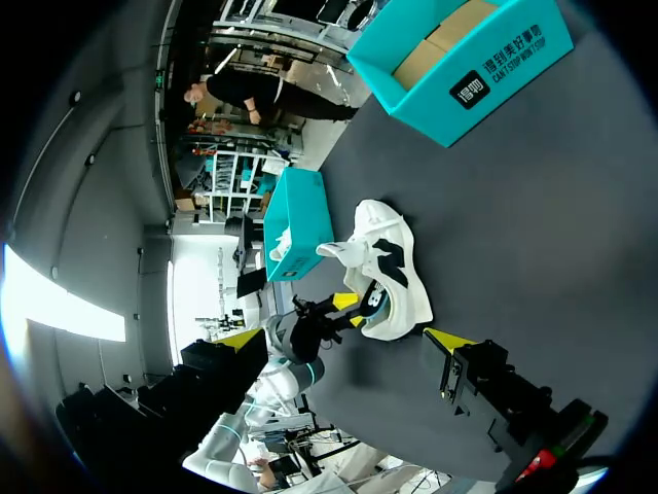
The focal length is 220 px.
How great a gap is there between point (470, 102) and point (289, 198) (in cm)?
54.6

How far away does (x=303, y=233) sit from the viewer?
614 millimetres

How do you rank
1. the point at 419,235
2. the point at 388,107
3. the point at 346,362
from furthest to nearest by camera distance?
the point at 346,362 > the point at 419,235 > the point at 388,107

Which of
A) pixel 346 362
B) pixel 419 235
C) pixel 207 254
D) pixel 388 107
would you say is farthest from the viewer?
pixel 207 254

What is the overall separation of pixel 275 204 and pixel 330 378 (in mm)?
721

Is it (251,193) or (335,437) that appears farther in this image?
(251,193)

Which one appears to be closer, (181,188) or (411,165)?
(411,165)

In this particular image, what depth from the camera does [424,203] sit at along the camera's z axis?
0.375m

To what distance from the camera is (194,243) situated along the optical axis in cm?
423.7

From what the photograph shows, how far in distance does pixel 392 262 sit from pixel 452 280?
4.39 inches

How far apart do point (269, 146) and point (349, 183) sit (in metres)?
3.113

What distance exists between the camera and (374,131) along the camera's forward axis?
48.8 cm

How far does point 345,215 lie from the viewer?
23.92 inches

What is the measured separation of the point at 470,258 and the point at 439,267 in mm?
62

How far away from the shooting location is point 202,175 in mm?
2963

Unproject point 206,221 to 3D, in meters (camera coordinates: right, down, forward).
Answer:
(-3.368, -0.766, 4.417)

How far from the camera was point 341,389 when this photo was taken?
62.7cm

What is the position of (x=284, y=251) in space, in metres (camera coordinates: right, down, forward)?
(-0.224, -0.007, 0.772)

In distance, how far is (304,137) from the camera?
312.4cm

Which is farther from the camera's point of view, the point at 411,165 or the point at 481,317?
the point at 411,165

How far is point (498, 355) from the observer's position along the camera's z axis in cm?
6.1

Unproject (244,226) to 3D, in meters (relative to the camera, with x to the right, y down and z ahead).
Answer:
(-1.789, -0.469, 3.515)

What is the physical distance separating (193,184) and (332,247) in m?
3.994
